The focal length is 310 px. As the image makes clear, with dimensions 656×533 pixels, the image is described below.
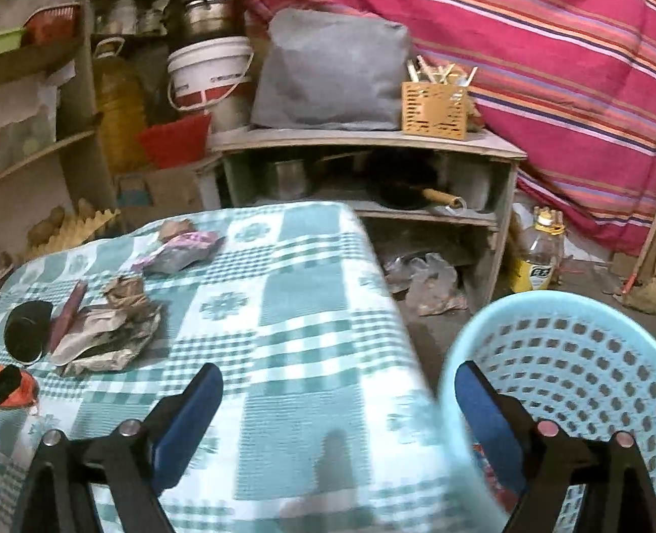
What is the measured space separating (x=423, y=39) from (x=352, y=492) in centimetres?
108.2

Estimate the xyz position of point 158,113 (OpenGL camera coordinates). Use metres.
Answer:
(-0.631, 0.571, -0.929)

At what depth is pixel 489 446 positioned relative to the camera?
0.245 ft

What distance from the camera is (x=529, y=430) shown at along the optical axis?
63 millimetres

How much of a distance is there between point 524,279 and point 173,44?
1412 mm

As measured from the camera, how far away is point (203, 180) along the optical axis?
704 millimetres

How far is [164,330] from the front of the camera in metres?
0.266

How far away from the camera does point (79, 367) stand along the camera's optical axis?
20.6 cm

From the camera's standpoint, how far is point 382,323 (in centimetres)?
25.0

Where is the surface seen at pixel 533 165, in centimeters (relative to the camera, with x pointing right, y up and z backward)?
(72.0, 36.4, -88.0)

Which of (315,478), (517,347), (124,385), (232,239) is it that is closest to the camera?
(315,478)

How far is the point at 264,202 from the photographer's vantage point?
35.02 inches

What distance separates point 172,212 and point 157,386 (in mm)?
637

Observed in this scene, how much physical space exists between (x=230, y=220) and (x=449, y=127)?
0.518 m

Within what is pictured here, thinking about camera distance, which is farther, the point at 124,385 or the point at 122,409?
the point at 124,385

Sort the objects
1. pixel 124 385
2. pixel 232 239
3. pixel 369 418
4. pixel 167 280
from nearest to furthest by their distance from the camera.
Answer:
pixel 369 418
pixel 124 385
pixel 167 280
pixel 232 239

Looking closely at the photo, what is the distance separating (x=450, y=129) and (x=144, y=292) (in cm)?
67.0

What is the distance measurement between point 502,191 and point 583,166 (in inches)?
22.55

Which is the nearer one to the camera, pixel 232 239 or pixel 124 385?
pixel 124 385

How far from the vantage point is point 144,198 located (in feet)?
2.441

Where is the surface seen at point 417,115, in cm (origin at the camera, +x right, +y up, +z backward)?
(20.4, 35.0, -63.9)

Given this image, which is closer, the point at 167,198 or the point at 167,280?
the point at 167,280

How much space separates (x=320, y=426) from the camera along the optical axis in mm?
178
